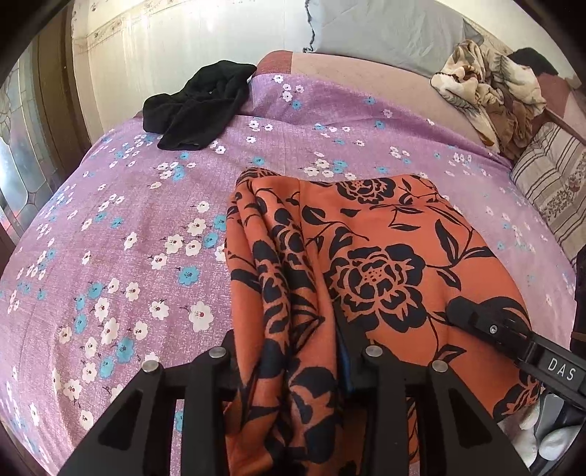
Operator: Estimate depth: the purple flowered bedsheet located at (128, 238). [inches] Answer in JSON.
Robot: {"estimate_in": 8.7}
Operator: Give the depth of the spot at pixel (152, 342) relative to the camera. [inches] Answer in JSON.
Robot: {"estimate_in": 5.8}
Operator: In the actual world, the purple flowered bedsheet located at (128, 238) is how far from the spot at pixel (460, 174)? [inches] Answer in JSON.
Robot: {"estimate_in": 24.7}
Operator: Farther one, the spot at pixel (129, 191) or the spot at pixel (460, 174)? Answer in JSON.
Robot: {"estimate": "spot at pixel (460, 174)"}
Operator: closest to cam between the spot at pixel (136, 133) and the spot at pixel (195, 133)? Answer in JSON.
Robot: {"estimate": "spot at pixel (195, 133)"}
